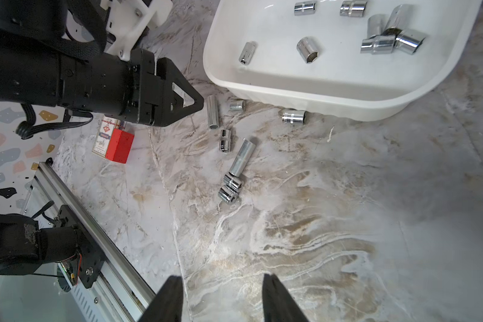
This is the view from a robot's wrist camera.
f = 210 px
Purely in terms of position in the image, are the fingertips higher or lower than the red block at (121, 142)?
The fingertips are lower in the image.
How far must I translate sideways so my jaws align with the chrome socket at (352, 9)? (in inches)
Maybe 6 inches to the right.
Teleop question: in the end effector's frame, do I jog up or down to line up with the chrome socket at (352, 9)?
It's up in the gripper's frame.
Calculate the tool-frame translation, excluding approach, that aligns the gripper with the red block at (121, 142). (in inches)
Shift 8 inches to the left and 2 inches down.
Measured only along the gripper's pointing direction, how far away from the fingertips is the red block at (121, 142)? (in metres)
That'd be 0.32 metres.
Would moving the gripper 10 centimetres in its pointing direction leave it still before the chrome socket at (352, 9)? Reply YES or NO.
YES
